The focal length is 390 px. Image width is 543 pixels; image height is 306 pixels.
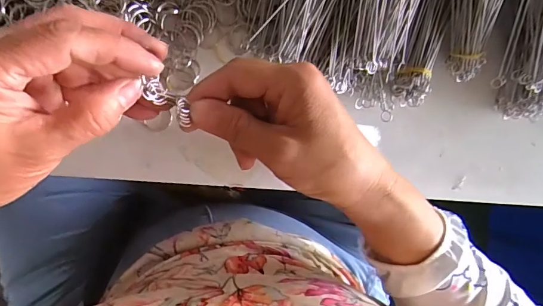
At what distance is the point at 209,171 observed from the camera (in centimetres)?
35.5

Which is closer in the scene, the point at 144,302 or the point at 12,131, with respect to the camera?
the point at 12,131

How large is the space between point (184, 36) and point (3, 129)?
0.20m

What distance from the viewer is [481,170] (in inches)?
15.86

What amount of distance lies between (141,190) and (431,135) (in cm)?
32.5

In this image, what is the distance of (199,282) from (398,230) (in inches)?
5.26

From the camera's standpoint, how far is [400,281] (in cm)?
26.6

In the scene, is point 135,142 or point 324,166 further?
point 135,142

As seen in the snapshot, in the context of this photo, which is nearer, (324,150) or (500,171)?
(324,150)

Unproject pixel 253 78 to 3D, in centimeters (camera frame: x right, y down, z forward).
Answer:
(-1.0, -4.1, 21.8)

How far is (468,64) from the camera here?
0.37 meters

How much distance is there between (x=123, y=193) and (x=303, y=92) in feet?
1.01

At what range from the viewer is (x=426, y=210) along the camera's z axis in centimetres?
24.1

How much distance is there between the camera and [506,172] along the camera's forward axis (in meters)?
0.40

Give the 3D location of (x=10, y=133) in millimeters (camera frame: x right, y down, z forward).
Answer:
(-117, -9, 177)

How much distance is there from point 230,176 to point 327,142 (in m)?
0.16

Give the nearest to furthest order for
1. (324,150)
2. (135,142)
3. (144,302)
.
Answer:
(324,150) → (144,302) → (135,142)

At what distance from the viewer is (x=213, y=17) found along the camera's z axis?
348mm

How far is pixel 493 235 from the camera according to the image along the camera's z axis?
102.4 centimetres

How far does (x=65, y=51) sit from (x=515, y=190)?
41.5 cm

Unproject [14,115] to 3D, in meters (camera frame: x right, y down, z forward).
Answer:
(-0.117, -0.017, 0.179)

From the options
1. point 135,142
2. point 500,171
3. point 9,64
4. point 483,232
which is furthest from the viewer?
point 483,232

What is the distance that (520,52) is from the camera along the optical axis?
35.8 centimetres
